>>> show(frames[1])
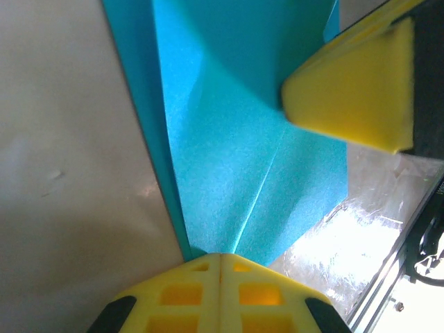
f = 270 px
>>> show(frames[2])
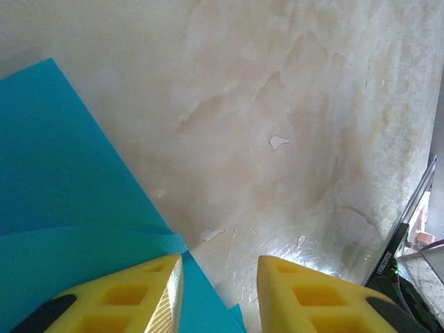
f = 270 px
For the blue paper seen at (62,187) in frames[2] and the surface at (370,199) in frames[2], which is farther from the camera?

the surface at (370,199) in frames[2]

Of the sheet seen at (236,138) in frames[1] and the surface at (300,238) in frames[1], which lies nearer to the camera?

the sheet seen at (236,138) in frames[1]

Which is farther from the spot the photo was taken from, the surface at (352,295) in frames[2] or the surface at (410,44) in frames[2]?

the surface at (410,44) in frames[2]

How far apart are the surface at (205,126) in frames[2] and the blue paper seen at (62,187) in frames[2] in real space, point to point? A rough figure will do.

~48 mm

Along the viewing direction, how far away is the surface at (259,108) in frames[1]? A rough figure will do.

~92 mm

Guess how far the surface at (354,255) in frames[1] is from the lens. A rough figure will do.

~179 mm

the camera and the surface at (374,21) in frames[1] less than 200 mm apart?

yes

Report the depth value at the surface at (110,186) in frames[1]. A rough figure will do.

~66 mm

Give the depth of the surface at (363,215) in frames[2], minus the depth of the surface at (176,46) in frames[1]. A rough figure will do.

182 mm

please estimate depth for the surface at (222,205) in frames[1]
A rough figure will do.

~90 mm

